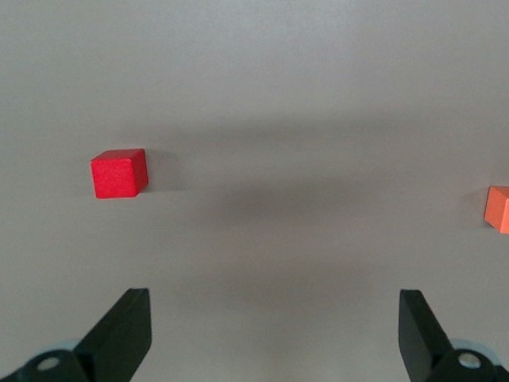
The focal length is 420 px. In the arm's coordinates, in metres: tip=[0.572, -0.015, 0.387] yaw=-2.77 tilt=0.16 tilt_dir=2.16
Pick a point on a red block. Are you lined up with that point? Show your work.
Red block: pixel (119, 171)
Spot straight below the gripper: (284, 113)
Error right in the picture: about -0.197 m
Error up in the picture: about -0.055 m
Picture right, in the arm's axes = (cos(yaw), sin(yaw)) = (cos(-2.77), sin(-2.77)) = (-0.932, -0.363)
Picture up, in the arm's axes = (-sin(yaw), cos(yaw)) = (0.363, -0.932)
Move = error right * picture right + error up * picture up = -0.197 * (-0.932, -0.363) + (-0.055) * (0.363, -0.932) = (0.164, 0.123) m
Goal = tip + move = (0.572, -0.015) + (0.164, 0.123) = (0.736, 0.108) m
Length of the move = sqrt(0.164^2 + 0.123^2) = 0.205 m
Lined up (within 0.02 m)? 0.205 >= 0.02, so no
